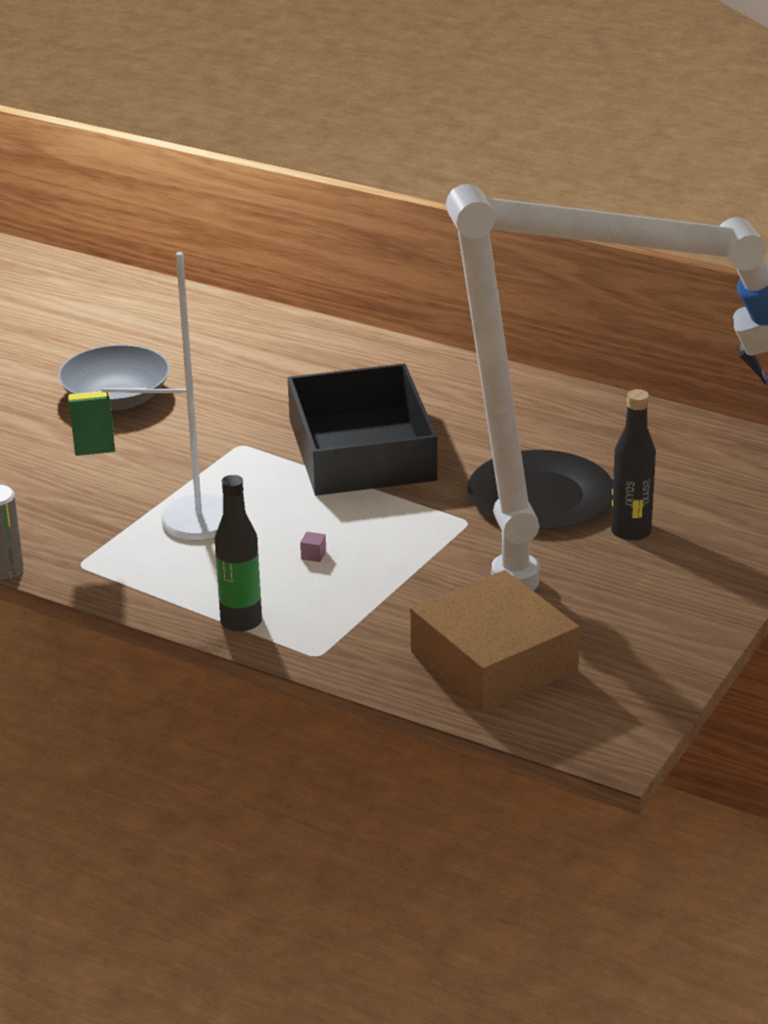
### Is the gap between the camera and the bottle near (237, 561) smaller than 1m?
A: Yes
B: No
B

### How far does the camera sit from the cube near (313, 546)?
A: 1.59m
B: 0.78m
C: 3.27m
C

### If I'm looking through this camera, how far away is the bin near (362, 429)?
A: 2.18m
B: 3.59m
B

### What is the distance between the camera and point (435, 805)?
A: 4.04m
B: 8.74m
A

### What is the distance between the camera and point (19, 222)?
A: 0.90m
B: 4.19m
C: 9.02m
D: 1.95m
B

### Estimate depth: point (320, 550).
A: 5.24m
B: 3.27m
B

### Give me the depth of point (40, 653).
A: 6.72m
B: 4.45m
B

